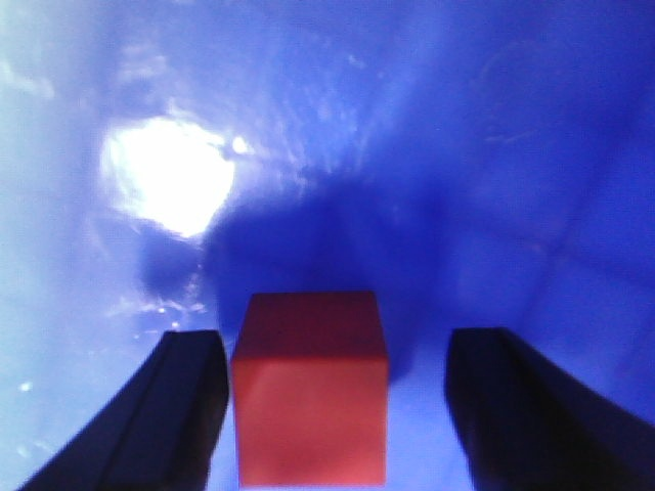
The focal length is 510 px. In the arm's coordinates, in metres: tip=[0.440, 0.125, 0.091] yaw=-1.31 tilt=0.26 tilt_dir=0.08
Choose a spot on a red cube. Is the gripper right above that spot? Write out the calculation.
Red cube: at (310, 400)
Going straight down, the gripper lands at: (327, 355)
Gap right in the picture ≈ -0.005 m
Gap up in the picture ≈ -0.009 m
Picture right, in the arm's axes = (cos(yaw), sin(yaw)) = (cos(-1.31), sin(-1.31)) = (0.258, -0.966)
Picture up, in the arm's axes = (-sin(yaw), cos(yaw)) = (0.966, 0.258)
Move = gap right * picture right + gap up * picture up = -0.005 * (0.258, -0.966) + (-0.009) * (0.966, 0.258) = (-0.010, 0.003) m
New position = tip + move = (0.440, 0.125) + (-0.010, 0.003) = (0.430, 0.128) m
Distance to move = sqrt((-0.010)^2 + 0.003^2) = 0.010 m
Lined up (within 0.02 m)? 0.010 < 0.02, so yes
